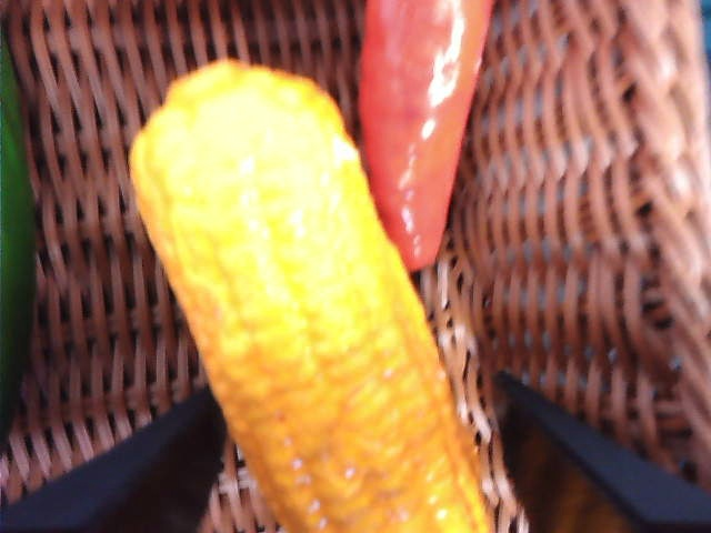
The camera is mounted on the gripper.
For a straight-on approach to the brown wicker basket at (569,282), shift the end effector 4.5cm to the right and 2.8cm up.
For a straight-on approach to the green pepper, shift the end effector 7.6cm to the left and 4.8cm up.
For a straight-on approach to the yellow corn, shift the end effector 1.4cm to the left and 3.9cm up.
